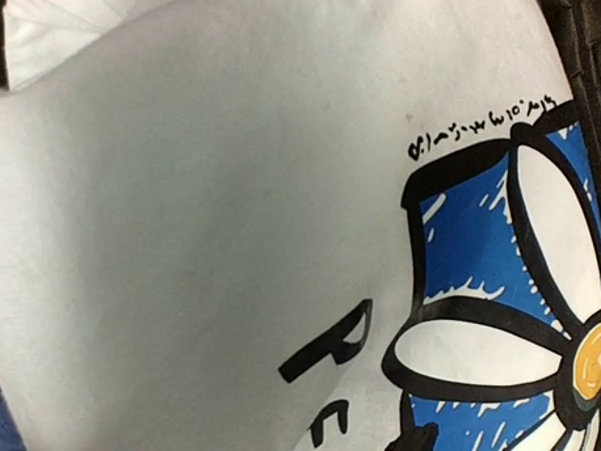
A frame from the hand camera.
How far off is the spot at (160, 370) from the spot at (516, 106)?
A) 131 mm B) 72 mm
A
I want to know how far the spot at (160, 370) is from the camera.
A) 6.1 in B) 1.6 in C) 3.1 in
C
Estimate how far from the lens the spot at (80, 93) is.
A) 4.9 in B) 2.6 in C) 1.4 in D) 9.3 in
B
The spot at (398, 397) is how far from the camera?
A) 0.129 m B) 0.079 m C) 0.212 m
A
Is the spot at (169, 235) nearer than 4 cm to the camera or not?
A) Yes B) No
B
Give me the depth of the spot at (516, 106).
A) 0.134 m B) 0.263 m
A
